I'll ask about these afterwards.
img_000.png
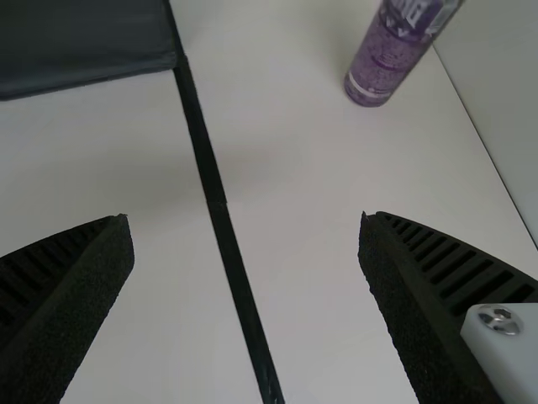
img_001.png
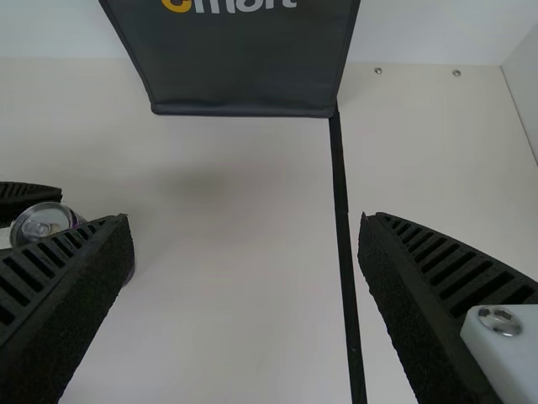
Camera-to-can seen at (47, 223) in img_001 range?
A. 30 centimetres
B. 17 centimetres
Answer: A.
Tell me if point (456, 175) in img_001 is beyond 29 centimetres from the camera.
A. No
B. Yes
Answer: B.
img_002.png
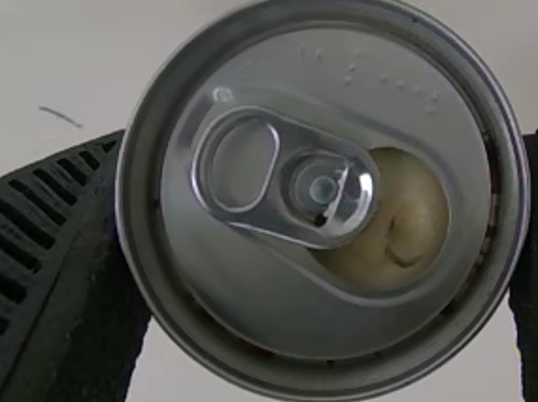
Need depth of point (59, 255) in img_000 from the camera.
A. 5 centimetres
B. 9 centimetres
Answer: B.
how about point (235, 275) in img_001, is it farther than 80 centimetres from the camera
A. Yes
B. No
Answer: B.
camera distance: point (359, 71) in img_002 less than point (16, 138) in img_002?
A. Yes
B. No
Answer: A.
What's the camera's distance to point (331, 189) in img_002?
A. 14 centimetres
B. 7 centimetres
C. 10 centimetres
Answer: C.
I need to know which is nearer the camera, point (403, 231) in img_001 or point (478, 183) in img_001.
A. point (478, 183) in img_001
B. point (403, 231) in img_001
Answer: B.
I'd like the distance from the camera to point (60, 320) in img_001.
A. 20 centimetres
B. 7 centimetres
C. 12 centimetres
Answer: B.
